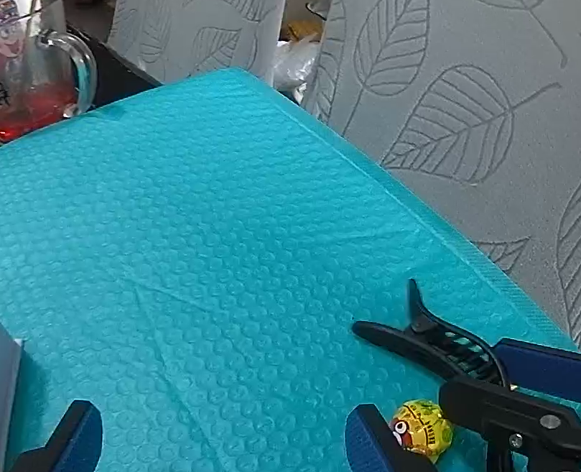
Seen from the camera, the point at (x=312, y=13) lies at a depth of 1.784 m.
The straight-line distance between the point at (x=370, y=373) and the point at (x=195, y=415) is 0.077 m.
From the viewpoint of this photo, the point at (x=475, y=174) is 0.345 m away.
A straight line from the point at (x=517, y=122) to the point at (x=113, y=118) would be 0.306 m long.
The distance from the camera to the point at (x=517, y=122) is 0.317 m.
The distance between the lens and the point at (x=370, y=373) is 0.183 m.
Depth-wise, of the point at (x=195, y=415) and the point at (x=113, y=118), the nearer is the point at (x=195, y=415).
